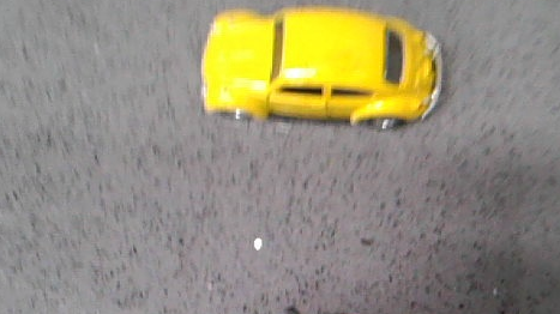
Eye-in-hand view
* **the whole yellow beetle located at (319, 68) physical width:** 5 centimetres
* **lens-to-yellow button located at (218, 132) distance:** not found
